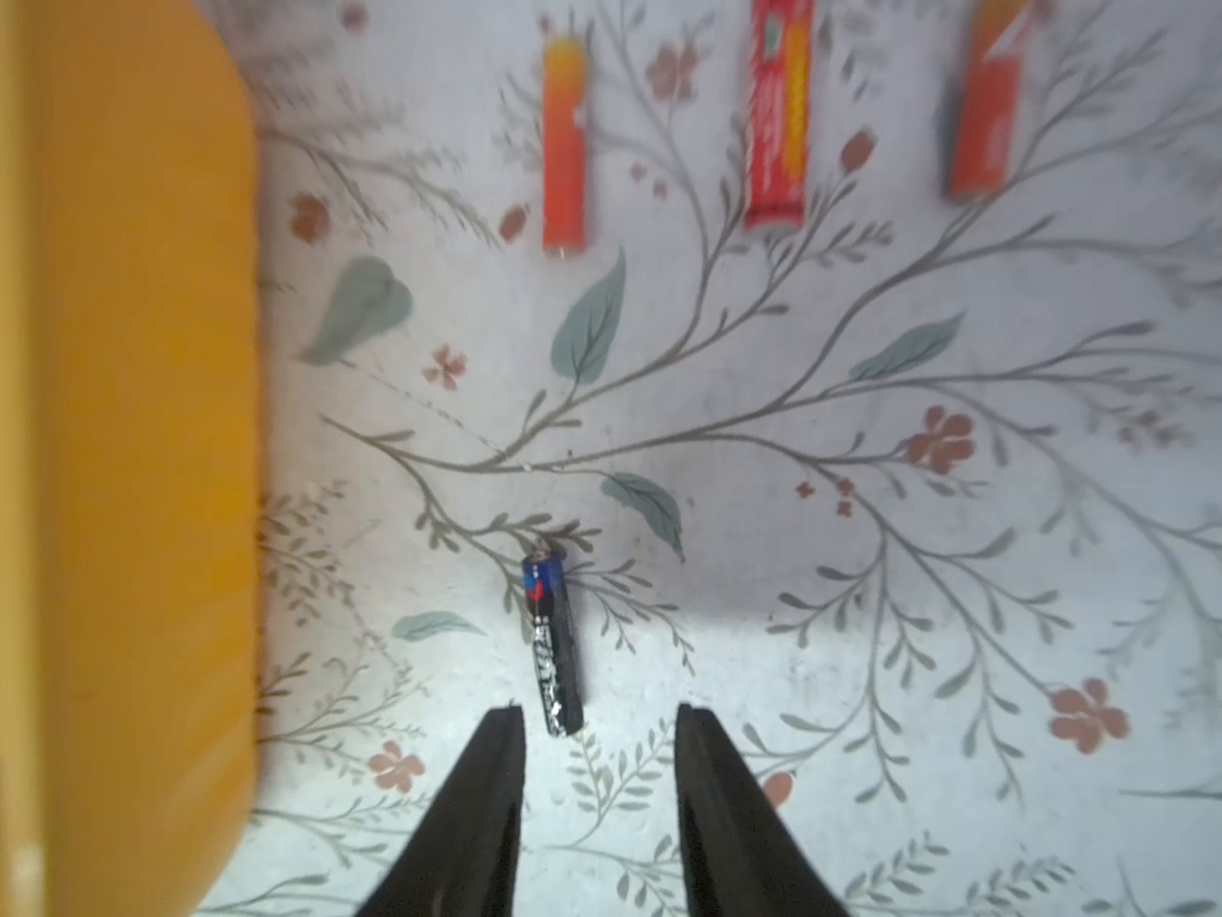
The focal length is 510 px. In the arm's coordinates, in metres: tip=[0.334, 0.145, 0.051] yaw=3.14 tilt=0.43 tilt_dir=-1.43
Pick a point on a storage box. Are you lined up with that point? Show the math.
Storage box: at (108, 398)
Where the gripper would land: (611, 648)
Gap right in the picture ≈ -0.083 m
Gap up in the picture ≈ 0.058 m
Picture right, in the arm's axes = (cos(yaw), sin(yaw)) = (cos(3.14), sin(3.14)) = (-1.000, 0.002)
Picture up, in the arm's axes = (-sin(yaw), cos(yaw)) = (-0.002, -1.000)
Move = gap right · picture right + gap up · picture up = -0.083 · (-1.000, 0.002) + 0.058 · (-0.002, -1.000) = (0.083, -0.058) m
Goal = tip + move = (0.334, 0.145) + (0.083, -0.058) = (0.417, 0.087) m
Length of the move = √(0.083² + (-0.058)²) = 0.101 m
Lined up (within 0.02 m)? 0.101 ≥ 0.02, so no
